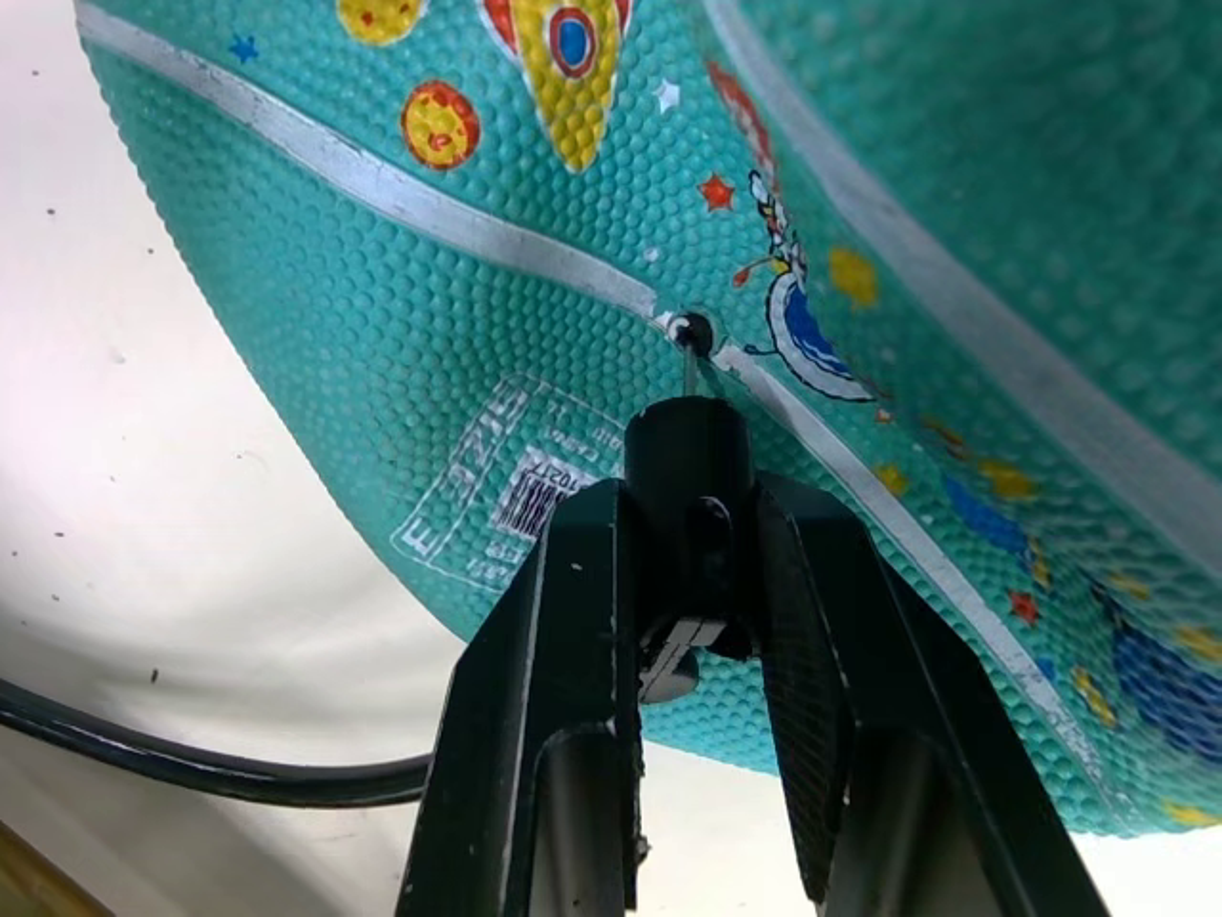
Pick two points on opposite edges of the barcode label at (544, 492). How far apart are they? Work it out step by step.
Actual size ≈ 1.2 cm
Edges: (523, 536), (561, 461)
Size in pixels = √((561 - 523)² + (536 - 461)²) = 84 px
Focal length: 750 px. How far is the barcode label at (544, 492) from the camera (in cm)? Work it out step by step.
Distance from the camera = focal length × actual size / size in pixels = 750 × 1.2 / 84 = 10.7 cm
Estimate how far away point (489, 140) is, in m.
0.090
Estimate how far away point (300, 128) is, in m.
0.088
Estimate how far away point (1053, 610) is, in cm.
9.6
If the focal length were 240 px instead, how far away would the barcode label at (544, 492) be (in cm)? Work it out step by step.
Distance from the camera = focal length × actual size / size in pixels = 240 × 1.2 / 84 = 3.4 cm
